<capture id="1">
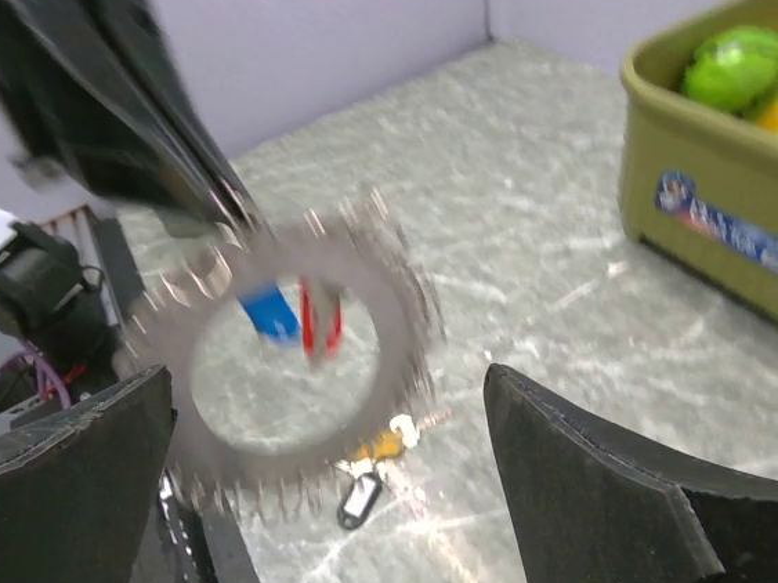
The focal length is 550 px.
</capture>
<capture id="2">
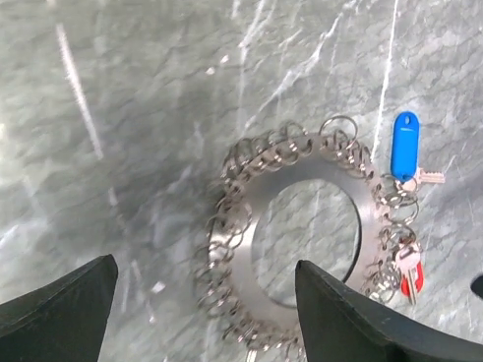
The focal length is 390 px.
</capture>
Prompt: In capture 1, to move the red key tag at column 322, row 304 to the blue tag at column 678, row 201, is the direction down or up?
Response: up

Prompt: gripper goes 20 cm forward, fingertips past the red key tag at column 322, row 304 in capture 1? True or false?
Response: true

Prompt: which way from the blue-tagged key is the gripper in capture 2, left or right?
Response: left

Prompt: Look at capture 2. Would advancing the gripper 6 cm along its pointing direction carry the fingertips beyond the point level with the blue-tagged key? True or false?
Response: false

